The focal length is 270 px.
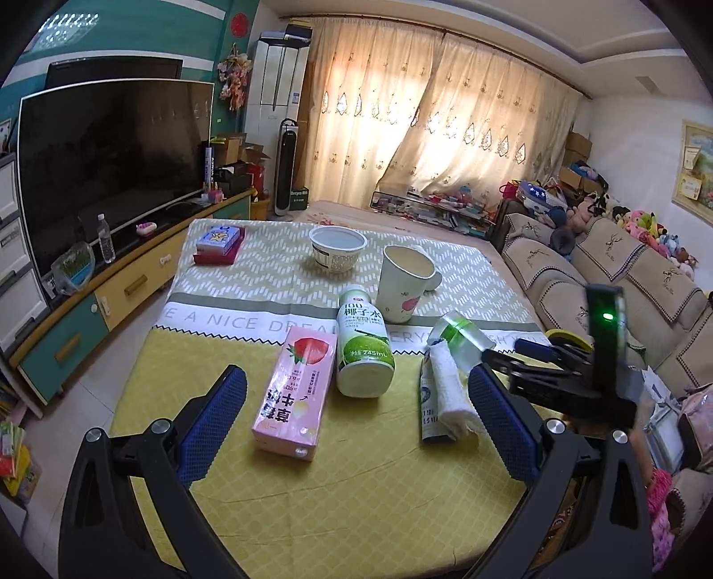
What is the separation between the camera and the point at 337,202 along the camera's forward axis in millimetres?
2914

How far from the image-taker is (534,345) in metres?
0.271

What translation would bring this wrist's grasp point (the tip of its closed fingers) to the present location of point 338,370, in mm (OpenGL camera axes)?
(-13, -33, -105)

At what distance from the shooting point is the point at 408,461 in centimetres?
20.7

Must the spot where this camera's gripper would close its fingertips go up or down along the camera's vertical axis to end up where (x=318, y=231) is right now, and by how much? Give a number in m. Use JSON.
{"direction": "up", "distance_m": 0.140}

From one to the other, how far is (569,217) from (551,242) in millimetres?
403

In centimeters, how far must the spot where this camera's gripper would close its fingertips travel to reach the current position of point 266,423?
10.2

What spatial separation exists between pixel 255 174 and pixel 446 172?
193.6 cm

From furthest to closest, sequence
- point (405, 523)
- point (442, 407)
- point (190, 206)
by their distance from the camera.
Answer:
point (190, 206) → point (442, 407) → point (405, 523)

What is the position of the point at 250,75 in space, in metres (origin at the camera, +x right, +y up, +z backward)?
(-0.917, 1.938, -1.732)

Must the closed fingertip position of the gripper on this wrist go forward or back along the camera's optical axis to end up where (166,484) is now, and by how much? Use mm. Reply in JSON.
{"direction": "back", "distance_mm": 89}

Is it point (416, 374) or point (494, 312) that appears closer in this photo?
point (416, 374)

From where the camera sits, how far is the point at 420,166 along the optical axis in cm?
265.2

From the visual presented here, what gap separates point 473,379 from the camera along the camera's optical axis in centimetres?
10.7

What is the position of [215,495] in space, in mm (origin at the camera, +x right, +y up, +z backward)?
(-107, -156, -148)

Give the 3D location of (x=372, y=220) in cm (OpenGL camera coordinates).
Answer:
(16.3, 65.0, -237.2)

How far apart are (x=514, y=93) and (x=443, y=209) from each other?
5.292 feet

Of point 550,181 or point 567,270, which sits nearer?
point 567,270

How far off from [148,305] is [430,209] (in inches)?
98.16

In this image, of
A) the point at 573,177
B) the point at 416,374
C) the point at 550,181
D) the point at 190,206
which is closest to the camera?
the point at 416,374

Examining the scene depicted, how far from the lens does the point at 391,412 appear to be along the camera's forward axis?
25.0 cm

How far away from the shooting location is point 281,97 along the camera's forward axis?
199.6cm

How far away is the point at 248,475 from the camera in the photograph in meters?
0.171

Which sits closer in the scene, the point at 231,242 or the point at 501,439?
the point at 501,439

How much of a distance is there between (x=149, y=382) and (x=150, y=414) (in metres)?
0.039

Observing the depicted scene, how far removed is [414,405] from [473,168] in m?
2.965

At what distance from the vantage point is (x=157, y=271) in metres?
1.200
